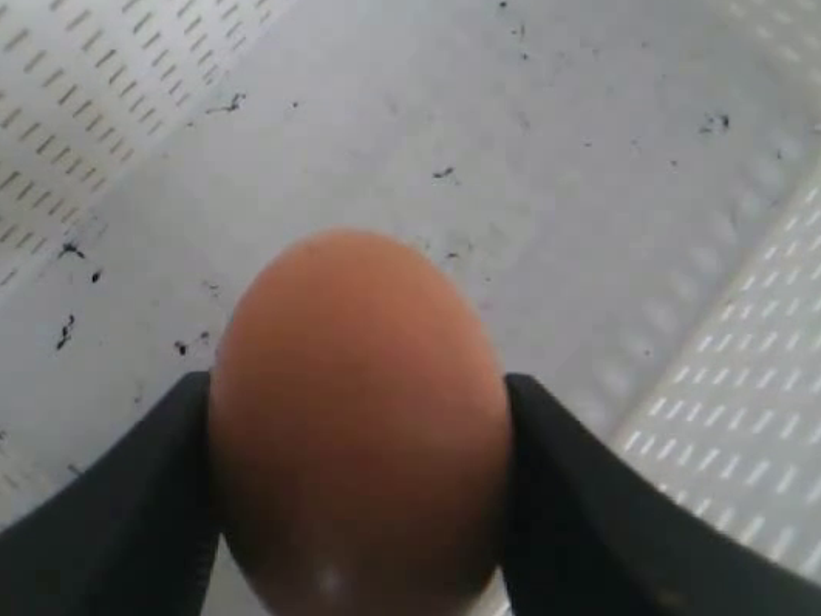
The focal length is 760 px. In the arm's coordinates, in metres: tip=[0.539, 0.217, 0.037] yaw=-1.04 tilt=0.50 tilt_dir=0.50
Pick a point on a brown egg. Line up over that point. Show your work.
Brown egg: at (357, 418)
Where the gripper would land: (363, 432)
Error right in the picture ≈ -0.001 m
Error up in the picture ≈ 0.005 m
Picture right, in the arm's axes = (cos(yaw), sin(yaw)) = (cos(-1.04), sin(-1.04)) = (0.506, -0.862)
Picture up, in the arm's axes = (-sin(yaw), cos(yaw)) = (0.862, 0.506)
Move = error right · picture right + error up · picture up = -0.001 · (0.506, -0.862) + 0.005 · (0.862, 0.506) = (0.004, 0.003) m
New position = tip + move = (0.539, 0.217) + (0.004, 0.003) = (0.543, 0.220) m
Length of the move = √(0.004² + 0.003²) = 0.005 m
Already lined up (within 0.02 m)? 0.005 < 0.02, so yes
